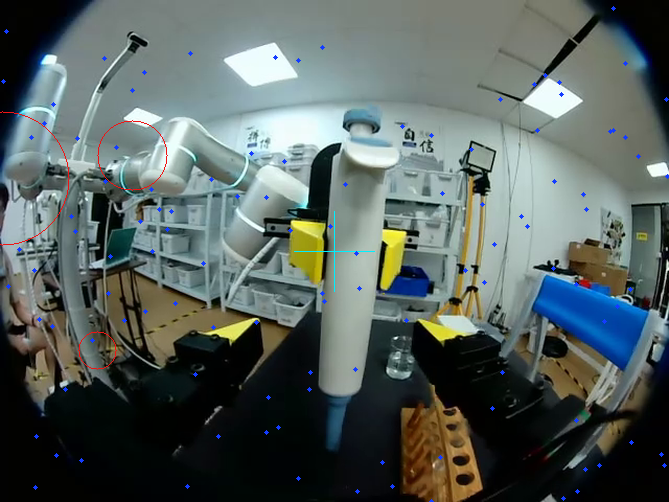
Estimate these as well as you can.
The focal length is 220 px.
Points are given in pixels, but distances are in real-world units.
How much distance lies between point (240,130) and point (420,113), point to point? 7.9ft.
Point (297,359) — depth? 1.5ft.
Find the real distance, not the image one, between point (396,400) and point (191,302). 9.1ft.
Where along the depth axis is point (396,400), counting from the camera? 1.1ft.
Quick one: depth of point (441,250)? 5.5ft.
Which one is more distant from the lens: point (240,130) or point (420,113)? Point (240,130).
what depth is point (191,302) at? 7.4ft.
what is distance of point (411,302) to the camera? 7.2ft.
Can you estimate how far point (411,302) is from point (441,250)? 2.5ft.
